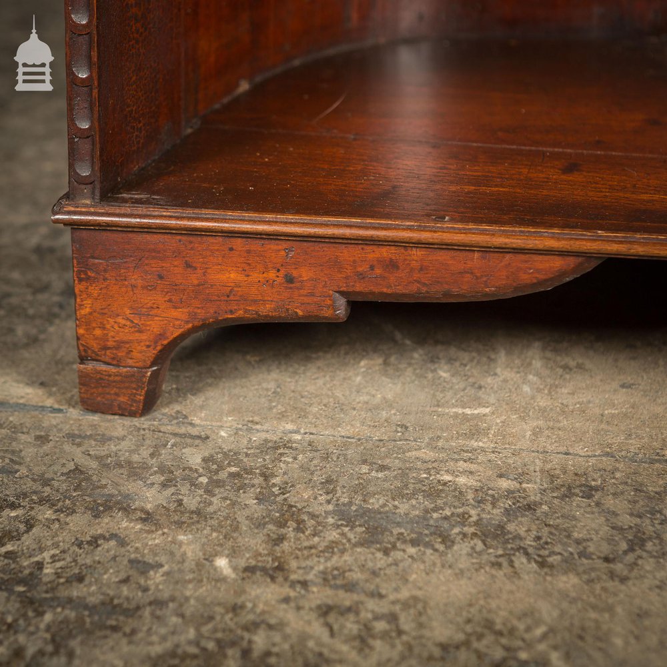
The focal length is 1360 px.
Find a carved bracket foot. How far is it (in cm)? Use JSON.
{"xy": [256, 288], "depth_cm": 86.1}
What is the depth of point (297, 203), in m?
0.85
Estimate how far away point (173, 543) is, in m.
0.79
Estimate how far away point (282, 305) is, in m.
0.86
